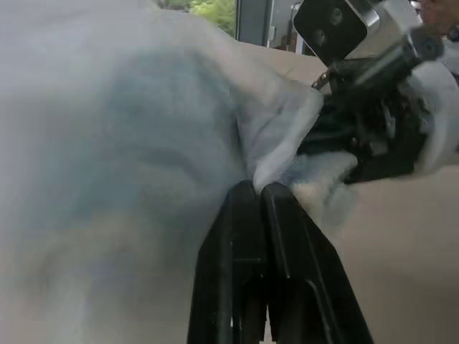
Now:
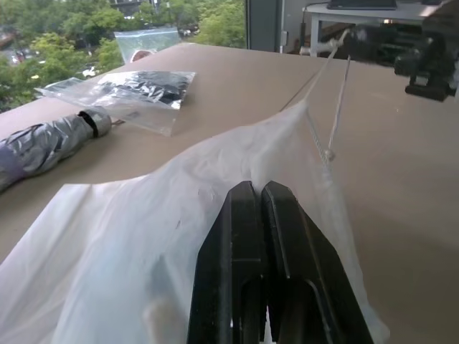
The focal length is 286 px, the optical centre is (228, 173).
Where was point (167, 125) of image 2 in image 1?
hidden
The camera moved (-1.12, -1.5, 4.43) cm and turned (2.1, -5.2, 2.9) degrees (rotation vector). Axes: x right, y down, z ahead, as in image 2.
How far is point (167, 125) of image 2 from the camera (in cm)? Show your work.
In image 1: hidden, so can't triangulate
Estimated depth ≈ 38.1 cm
